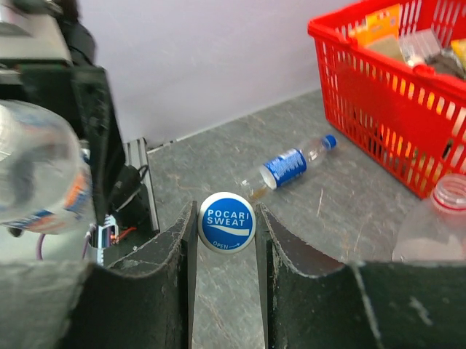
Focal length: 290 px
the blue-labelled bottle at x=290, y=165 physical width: 54 millimeters
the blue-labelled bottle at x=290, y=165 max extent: 228 millimeters
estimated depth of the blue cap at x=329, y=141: 604 millimeters
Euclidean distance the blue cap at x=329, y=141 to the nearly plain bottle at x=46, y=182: 552 millimeters
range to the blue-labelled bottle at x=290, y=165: 559 millimeters
